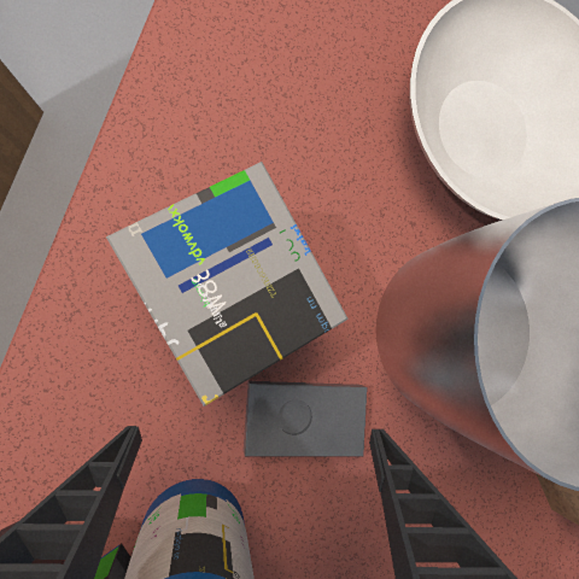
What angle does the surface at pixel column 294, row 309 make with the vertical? 90°.
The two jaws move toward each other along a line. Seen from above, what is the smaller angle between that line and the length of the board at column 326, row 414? 3°.
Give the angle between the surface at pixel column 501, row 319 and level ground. 0°.
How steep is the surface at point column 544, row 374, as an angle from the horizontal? 85°.
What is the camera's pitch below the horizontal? 78°.
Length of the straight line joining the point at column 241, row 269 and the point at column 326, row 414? 0.107 metres.
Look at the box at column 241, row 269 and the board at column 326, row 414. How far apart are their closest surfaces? 0.014 metres.
